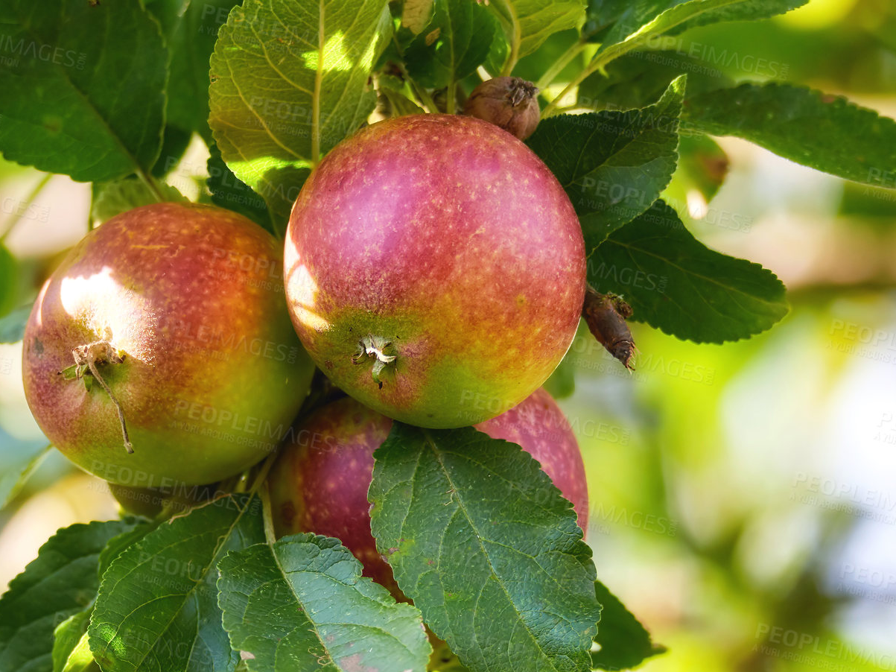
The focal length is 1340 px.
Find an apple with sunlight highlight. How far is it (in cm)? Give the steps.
Location: (435, 270)
Opposite edges: (380, 124), (486, 418)
Apparent size = sqrt((486 - 380)^2 + (418 - 124)^2) = 313 px
True size: about 6.6 cm
Depth = focal length * true size / apparent size = 1340 * 6.6 / 313 = 28.3 cm
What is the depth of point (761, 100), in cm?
36.2
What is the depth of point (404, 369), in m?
0.281
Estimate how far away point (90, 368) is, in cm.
28.7
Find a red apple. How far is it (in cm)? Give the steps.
Location: (346, 468)
Opposite edges: (272, 488), (575, 442)
Apparent size = sqrt((575 - 272)^2 + (488 - 442)^2) = 306 px
True size: about 7.2 cm
Depth = focal length * true size / apparent size = 1340 * 7.2 / 306 = 31.5 cm
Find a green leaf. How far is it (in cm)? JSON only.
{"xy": [491, 561], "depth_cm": 29.0}
